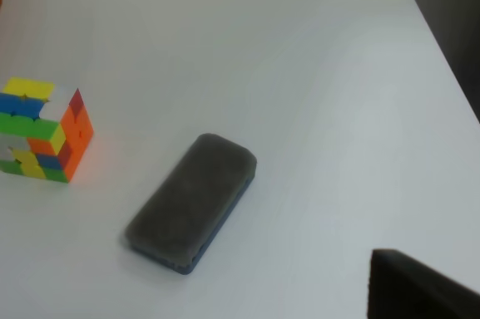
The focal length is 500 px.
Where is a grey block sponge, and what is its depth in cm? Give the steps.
Location: (192, 202)
Opposite edges: (152, 259), (231, 141)
Span in pixels = sqrt((231 - 152)^2 + (259 - 141)^2) = 142 px
True span ≈ 10.6 cm
Depth = focal length * true span / span in pixels = 500 * 10.6 / 142 = 37.3 cm
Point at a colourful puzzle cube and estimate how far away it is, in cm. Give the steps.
Location: (42, 130)
Opposite edges: (35, 177), (52, 83)
Span in pixels = sqrt((52 - 35)^2 + (177 - 83)^2) = 96 px
True span ≈ 6.8 cm
Depth = focal length * true span / span in pixels = 500 * 6.8 / 96 = 35.4 cm
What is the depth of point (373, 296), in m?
0.11
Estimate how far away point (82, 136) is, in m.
0.38
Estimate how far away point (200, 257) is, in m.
0.34
